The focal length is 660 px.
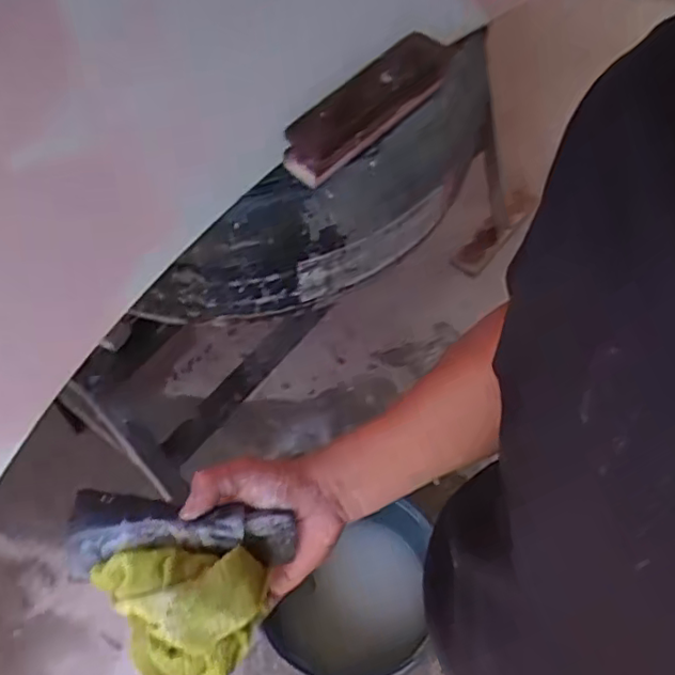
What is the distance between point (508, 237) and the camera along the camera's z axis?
1813 mm

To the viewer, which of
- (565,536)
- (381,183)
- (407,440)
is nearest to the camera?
(565,536)

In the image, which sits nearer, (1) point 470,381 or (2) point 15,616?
(1) point 470,381

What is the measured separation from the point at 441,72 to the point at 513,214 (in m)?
1.07

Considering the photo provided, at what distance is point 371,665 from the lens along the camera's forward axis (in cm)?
99.8

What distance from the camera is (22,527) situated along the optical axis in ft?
5.16

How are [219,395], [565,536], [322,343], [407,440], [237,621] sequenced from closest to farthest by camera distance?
[565,536] < [237,621] < [407,440] < [219,395] < [322,343]

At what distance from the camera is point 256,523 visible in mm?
456

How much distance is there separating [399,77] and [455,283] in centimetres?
97.0

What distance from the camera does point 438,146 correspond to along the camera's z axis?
2.685ft

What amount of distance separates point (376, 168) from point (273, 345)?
51.3cm

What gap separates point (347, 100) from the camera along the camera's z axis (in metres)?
0.77

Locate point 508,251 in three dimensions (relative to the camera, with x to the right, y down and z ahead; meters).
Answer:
(0.469, -0.235, 1.797)

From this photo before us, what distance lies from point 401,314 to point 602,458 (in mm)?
1427

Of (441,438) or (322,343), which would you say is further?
(322,343)

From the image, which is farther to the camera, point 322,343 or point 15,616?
point 322,343

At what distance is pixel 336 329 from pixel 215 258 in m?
0.81

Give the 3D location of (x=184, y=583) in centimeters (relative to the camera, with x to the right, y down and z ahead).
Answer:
(-9.6, 15.4, 41.1)

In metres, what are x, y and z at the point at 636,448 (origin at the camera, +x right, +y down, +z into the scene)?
(0.109, 0.041, 0.241)

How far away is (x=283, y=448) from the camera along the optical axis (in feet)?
4.95

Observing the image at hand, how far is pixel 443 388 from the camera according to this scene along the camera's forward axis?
19.51 inches

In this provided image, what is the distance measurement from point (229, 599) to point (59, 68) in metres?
0.48

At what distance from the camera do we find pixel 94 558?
1.435 feet
